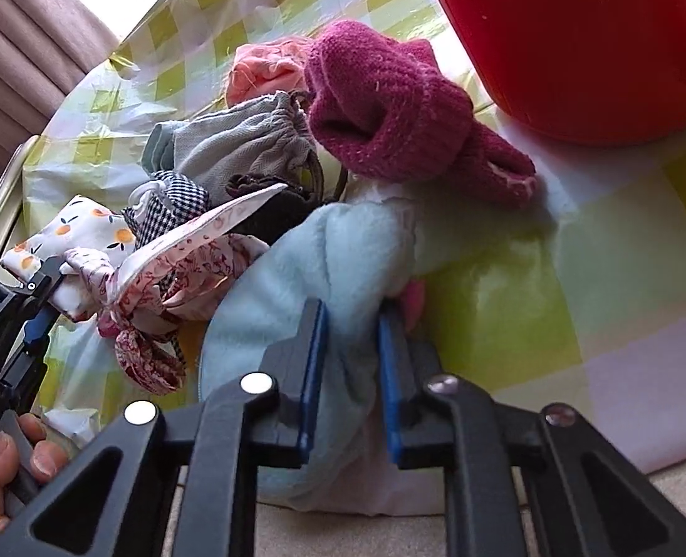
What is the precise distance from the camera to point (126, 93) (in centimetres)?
48.0

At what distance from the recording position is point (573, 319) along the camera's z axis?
0.372 feet

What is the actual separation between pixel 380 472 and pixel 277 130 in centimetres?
18.1

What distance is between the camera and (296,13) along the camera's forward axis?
38.6 cm

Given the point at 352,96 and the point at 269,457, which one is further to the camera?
the point at 352,96

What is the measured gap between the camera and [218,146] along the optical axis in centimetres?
22.2

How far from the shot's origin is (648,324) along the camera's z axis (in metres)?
0.095

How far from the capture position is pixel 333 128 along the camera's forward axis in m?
0.146

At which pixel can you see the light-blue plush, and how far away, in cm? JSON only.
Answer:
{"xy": [310, 272], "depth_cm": 11.9}

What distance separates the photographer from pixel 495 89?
0.447 feet

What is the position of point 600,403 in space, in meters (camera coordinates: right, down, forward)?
(0.079, 0.043, 0.098)

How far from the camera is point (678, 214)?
96 mm

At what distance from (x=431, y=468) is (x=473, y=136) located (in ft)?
0.397

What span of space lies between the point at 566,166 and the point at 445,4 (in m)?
0.081

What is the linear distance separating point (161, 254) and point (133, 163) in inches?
14.96

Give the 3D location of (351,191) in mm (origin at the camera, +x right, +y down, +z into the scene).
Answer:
(5, -47, 203)

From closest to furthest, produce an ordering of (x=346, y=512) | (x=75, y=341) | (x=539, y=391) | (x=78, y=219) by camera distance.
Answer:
(x=539, y=391), (x=346, y=512), (x=78, y=219), (x=75, y=341)

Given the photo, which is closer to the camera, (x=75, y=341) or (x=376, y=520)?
(x=376, y=520)
